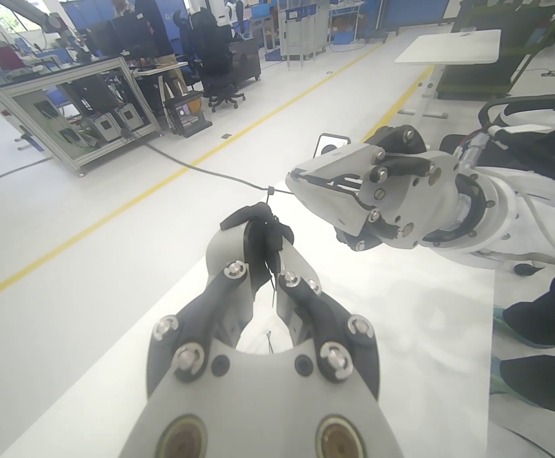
(1) between point x=160, y=118 and point x=480, y=281 which is further from camera
Answer in a sentence.
Solution: Point x=160, y=118 is the farther one.
(2) Compared to point x=425, y=389, how much farther from the lens is point x=440, y=129 (centimetres)? Answer in a sentence.
Solution: Depth difference is 163.9 centimetres.
(3) Please compute the straight-line distance between point x=425, y=389 and point x=480, y=281. In centimetres, please. Tell me briefly.
Solution: ~25.6 centimetres
